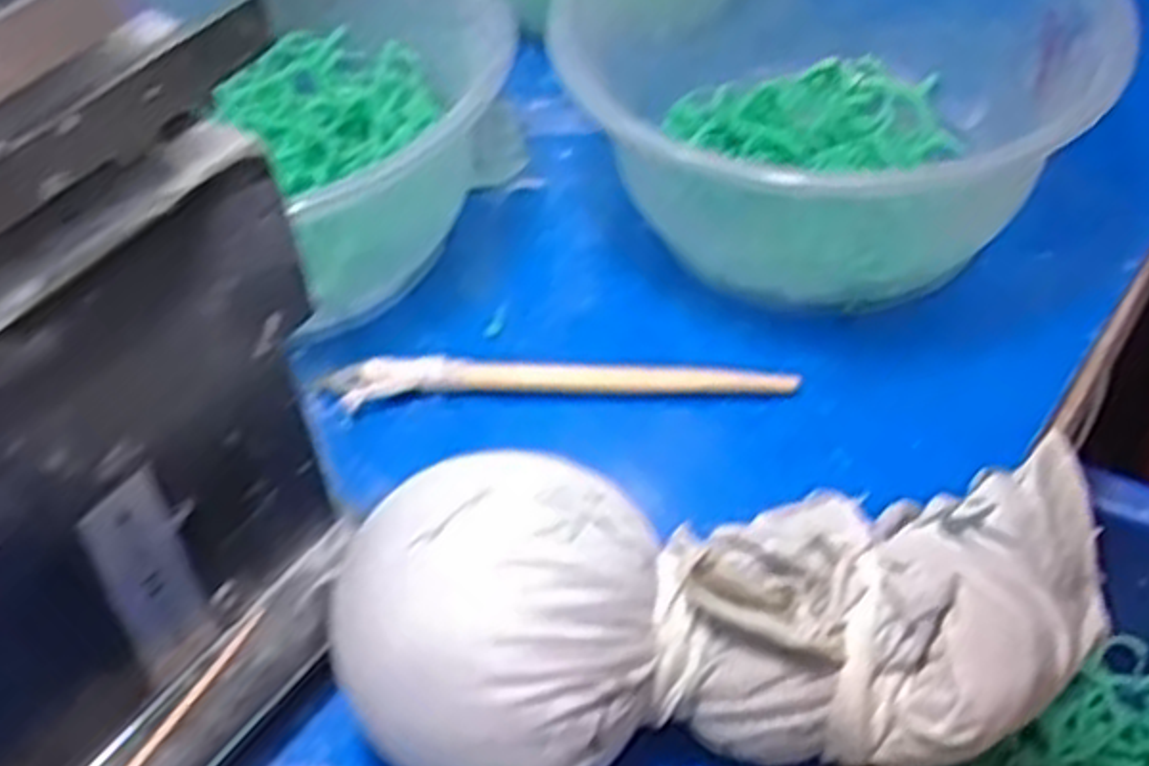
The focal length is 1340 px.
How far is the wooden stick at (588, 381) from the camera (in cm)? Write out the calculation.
Endpoints: (331, 394), (798, 375)
Real size ≈ 11.3 cm
Size in pixels = √((798 − 331)² + (394 − 375)²) = 467 px
Depth = focal length × real size / size in pixels = 1340 × 11.3 / 467 = 32.4 cm
